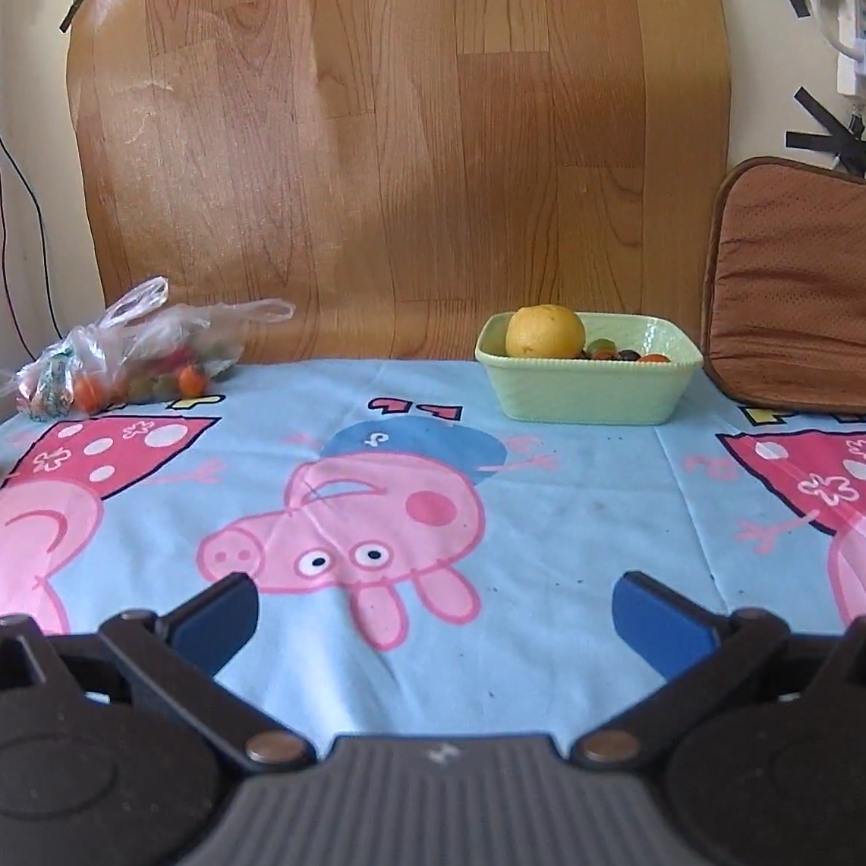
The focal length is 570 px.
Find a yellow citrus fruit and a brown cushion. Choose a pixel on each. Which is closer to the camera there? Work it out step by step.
Yellow citrus fruit: at (540, 330), depth ≈ 42.2 cm
Brown cushion: at (839, 282), depth ≈ 48.1 cm
Compare the depths: 42.2 < 48.1
Closer: yellow citrus fruit
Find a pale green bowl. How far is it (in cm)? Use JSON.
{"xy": [578, 392], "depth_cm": 39.5}
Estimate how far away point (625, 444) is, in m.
0.379
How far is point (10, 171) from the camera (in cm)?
54.4
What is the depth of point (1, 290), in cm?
59.8
